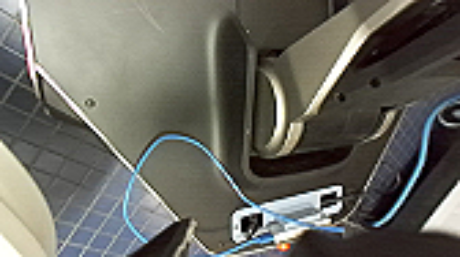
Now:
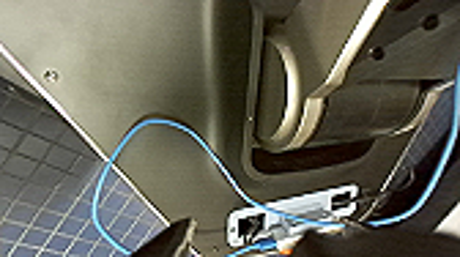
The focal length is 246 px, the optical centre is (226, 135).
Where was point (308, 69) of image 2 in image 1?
[291, 94]
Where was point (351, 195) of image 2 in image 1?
[337, 194]
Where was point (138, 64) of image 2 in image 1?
[157, 91]
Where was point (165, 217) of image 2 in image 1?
[178, 216]
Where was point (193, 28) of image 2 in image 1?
[199, 61]
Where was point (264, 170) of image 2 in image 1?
[260, 174]
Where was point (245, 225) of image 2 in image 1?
[245, 223]
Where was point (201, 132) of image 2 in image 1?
[208, 144]
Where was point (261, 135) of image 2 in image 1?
[257, 144]
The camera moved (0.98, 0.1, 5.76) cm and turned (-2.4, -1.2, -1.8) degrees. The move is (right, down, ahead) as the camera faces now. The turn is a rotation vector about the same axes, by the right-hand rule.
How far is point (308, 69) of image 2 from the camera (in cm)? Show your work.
Match in image 1: (291, 94)
Lens distortion: small
Without the rotation = (291, 94) rotated by (2.4, 1.2, 1.8) degrees = (299, 85)
Parallax in y = 85 - 69 = 16 px
Pixels from centre = 85 - 135 = -50 px
Depth = (focal length * move down - pixels from centre * move ahead) / parallax = (246 * 0.1 - (-50) * 5.76) / 16 = (24.6 - (-288)) / 16 = 312.6 / 16 = 19.5 cm
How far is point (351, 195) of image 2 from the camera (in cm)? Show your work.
Match in image 1: (337, 194)
Lens distortion: small
Without the rotation = (337, 194) rotated by (2.4, 1.2, 1.8) degrees = (340, 187)
Parallax in x = 340 - 351 = -11 px
Pixels from centre = 340 - 226 = 114 px
Depth = (focal length * move right - pixels from centre * move ahead) / parallax = (246 * 0.98 - 114 * 5.76) / (-11) = (241.08 - 656.64) / (-11) = -415.56 / (-11) = 37.8 cm
